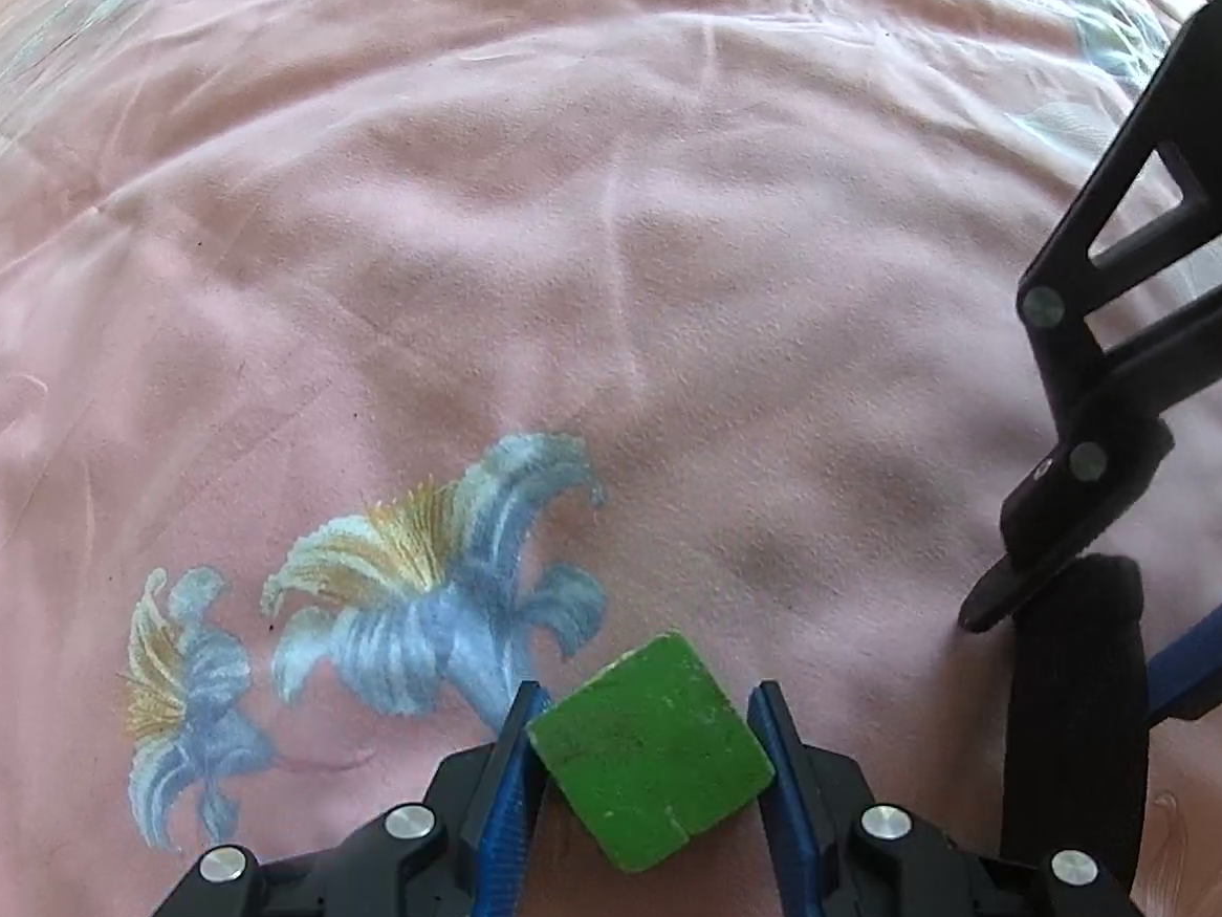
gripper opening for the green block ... 3 cm
